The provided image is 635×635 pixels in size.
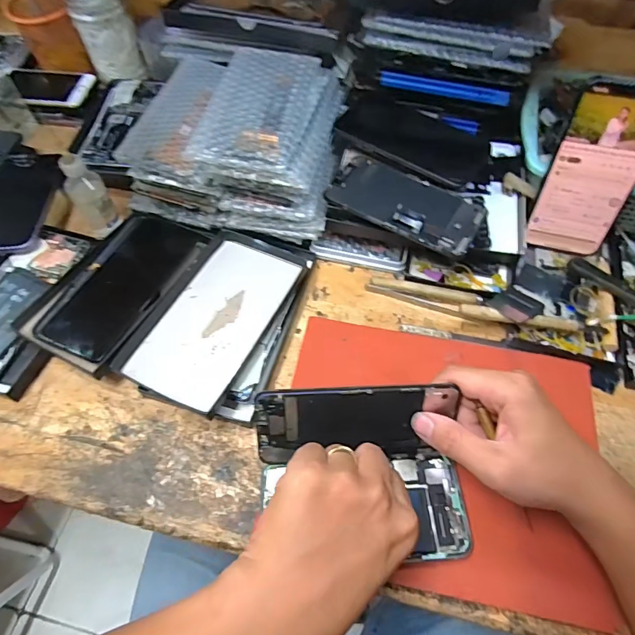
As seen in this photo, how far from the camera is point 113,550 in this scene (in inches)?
38.35

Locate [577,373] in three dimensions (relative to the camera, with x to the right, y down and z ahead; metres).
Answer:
(0.228, 0.049, 0.388)

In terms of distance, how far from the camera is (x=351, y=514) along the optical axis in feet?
0.786

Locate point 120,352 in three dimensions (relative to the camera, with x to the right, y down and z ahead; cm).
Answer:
(-16.9, 3.0, 37.9)

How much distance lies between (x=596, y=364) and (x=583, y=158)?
18.4cm

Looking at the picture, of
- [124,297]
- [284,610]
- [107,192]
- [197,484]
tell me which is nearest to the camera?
[284,610]

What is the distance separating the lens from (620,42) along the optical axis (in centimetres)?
47.6

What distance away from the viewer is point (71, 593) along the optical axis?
91.9 centimetres

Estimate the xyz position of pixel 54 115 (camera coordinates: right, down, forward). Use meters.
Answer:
(-0.341, -0.261, 0.574)

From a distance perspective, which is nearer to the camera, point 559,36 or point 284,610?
point 284,610

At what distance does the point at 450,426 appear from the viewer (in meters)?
0.306

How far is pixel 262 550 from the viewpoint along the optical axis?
232 millimetres

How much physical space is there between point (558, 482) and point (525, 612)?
0.101 meters

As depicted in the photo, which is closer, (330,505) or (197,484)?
(330,505)

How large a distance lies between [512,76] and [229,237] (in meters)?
0.339

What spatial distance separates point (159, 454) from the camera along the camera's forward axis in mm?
361

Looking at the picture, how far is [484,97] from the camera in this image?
1.557ft

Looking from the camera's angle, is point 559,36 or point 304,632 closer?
point 304,632

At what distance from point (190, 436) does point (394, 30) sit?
43.2 cm

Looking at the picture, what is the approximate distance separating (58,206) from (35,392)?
0.709ft

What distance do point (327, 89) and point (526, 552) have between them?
0.444 m

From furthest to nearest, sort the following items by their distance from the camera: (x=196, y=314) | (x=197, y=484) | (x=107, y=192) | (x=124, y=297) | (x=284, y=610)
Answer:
(x=124, y=297)
(x=107, y=192)
(x=196, y=314)
(x=197, y=484)
(x=284, y=610)

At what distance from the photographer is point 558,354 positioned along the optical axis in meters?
0.396
